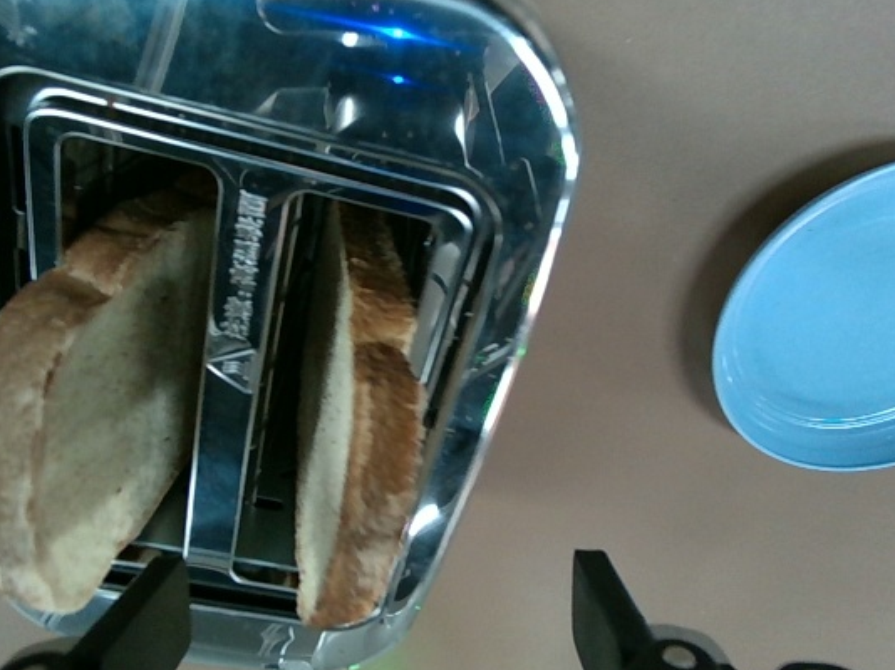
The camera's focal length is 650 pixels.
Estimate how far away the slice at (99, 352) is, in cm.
16.4
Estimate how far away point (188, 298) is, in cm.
19.6
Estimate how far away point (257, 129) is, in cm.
13.9
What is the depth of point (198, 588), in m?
0.220
